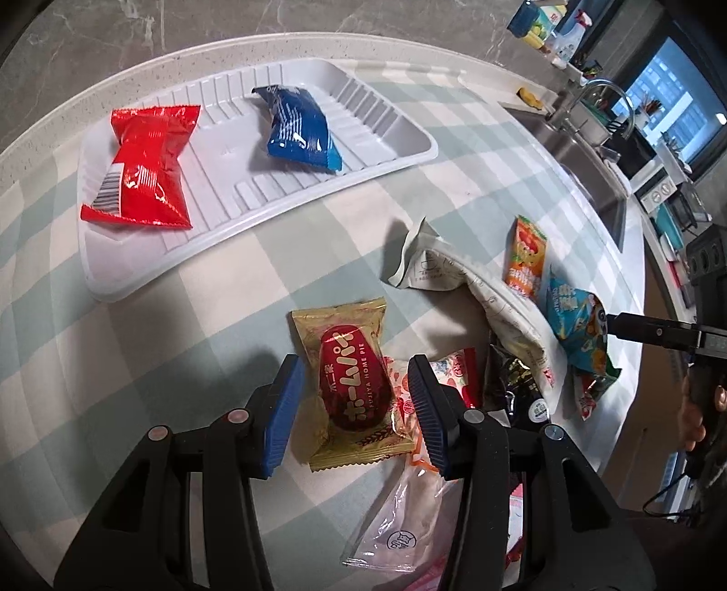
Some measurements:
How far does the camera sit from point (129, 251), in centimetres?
Approximately 13.7 cm.

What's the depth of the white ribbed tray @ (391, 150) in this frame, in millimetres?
Approximately 236 mm.

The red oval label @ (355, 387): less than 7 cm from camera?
No.

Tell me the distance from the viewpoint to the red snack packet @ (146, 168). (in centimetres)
Approximately 12.0 cm.

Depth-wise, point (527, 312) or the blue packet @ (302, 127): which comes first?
Point (527, 312).

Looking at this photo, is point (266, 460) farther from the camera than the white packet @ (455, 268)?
No.

